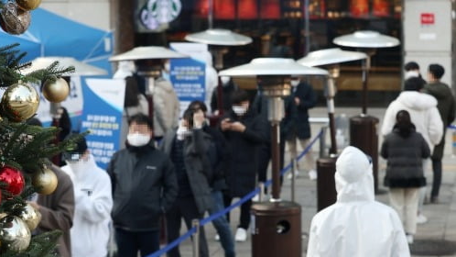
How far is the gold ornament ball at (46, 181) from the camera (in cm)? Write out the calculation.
Edge pixels: (45, 167), (45, 194)
Real span ≈ 10.5 cm
Span in pixels = 194 - 167 = 27 px
Focal length ≈ 1180 px
Depth = focal length * real span / span in pixels = 1180 * 10.5 / 27 = 458.9 cm
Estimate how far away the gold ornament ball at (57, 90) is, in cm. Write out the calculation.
Edge pixels: (41, 90), (69, 90)
Real span ≈ 10.8 cm
Span in pixels = 69 - 41 = 28 px
Depth = focal length * real span / span in pixels = 1180 * 10.8 / 28 = 455.1 cm
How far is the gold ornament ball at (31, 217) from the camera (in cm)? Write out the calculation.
Edge pixels: (24, 206), (38, 225)
Real span ≈ 9.0 cm
Span in pixels = sqrt((38 - 24)^2 + (225 - 206)^2) = 24 px
Depth = focal length * real span / span in pixels = 1180 * 9.0 / 24 = 442.5 cm
